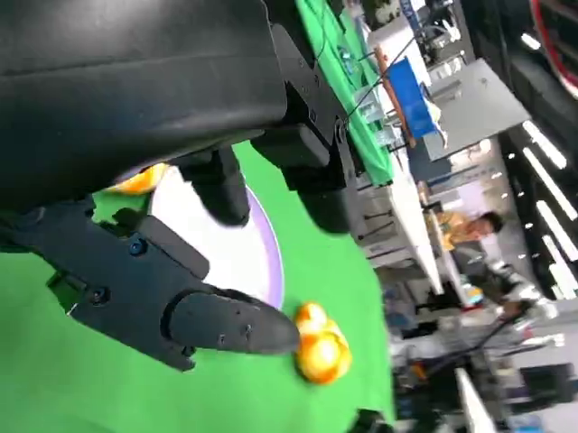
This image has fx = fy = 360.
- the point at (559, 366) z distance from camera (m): 2.67
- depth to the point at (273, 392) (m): 0.38
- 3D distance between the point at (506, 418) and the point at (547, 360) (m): 0.60
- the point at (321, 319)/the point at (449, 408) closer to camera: point at (321, 319)
